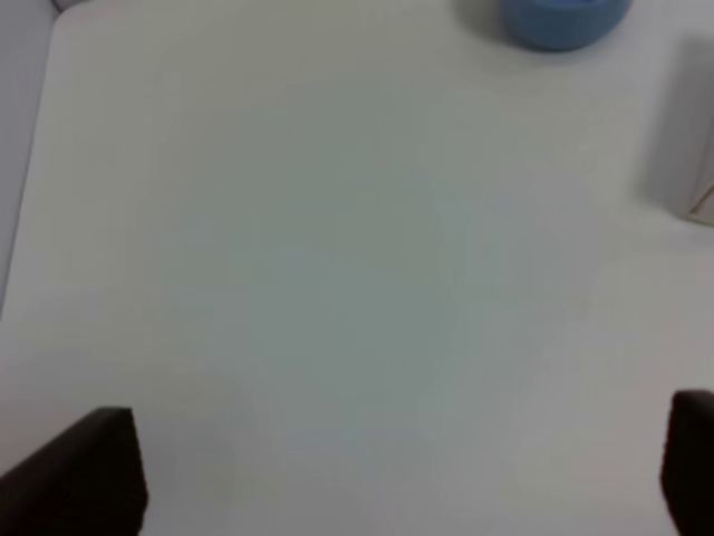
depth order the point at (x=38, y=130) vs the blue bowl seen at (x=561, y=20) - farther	the point at (x=38, y=130)
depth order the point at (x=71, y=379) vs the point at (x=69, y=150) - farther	the point at (x=69, y=150)
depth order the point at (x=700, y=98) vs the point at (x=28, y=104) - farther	the point at (x=28, y=104)
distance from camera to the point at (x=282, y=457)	44.2 cm
